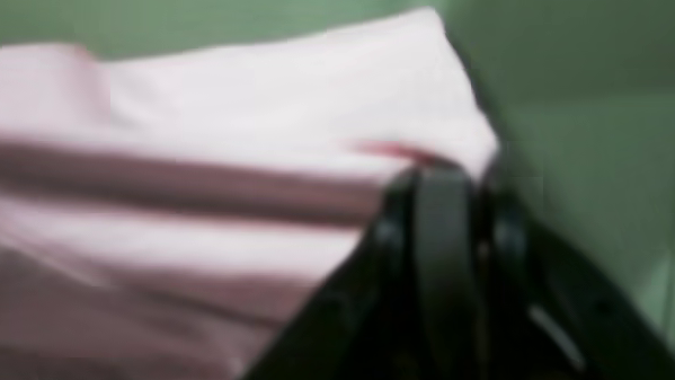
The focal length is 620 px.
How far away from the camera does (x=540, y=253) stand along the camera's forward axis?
0.291ft

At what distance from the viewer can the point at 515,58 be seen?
0.284 m

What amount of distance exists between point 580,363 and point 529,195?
0.613 ft

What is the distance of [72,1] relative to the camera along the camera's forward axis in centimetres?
31.5

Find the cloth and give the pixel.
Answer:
(30, 248)

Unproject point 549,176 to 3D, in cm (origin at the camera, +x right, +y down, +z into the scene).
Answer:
(8.9, -0.6, 25.1)

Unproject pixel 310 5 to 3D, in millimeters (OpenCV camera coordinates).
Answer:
(-10, -85, 307)

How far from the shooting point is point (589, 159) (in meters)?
0.254

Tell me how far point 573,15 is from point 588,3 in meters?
0.012

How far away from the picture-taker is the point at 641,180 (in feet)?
0.809

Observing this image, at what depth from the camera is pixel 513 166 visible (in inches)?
10.05

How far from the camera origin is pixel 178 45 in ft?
0.978

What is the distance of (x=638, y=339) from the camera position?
6.8 cm
